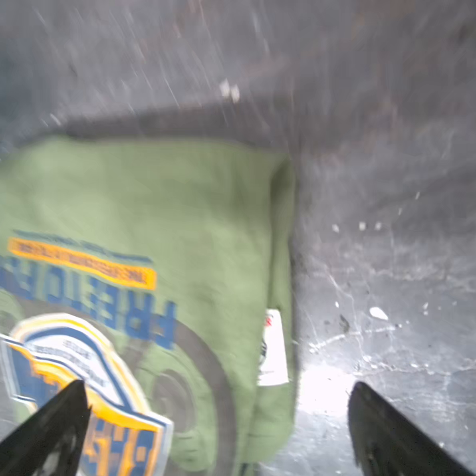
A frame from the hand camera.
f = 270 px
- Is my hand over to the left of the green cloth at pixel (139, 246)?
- no
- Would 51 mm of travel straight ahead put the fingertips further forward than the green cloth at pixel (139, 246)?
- no
